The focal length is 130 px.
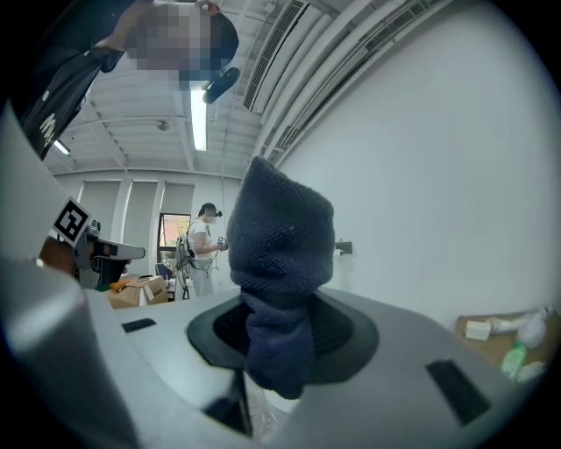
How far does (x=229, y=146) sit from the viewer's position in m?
2.081

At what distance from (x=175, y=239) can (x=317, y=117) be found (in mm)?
3265

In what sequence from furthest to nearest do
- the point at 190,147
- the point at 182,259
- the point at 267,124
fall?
the point at 190,147 > the point at 267,124 > the point at 182,259

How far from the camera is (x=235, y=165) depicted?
2.641 metres

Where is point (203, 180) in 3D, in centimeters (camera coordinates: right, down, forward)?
(-180.0, -90.9, 258.9)

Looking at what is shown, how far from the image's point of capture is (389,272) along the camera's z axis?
66.9 centimetres

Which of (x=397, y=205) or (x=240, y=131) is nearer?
(x=397, y=205)

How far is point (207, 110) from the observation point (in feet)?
3.540

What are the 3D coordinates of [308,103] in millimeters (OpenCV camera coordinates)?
(254, -1273, 1148)

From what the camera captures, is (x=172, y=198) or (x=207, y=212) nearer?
(x=207, y=212)

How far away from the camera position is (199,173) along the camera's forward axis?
2391 millimetres

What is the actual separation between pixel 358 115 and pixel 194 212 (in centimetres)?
300.0

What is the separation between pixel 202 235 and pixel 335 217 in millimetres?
1317

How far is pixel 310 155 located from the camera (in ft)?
4.711

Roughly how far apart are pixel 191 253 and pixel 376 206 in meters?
1.675

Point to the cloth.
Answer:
[281,262]

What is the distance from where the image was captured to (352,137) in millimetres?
925

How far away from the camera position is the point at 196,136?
1.400 metres
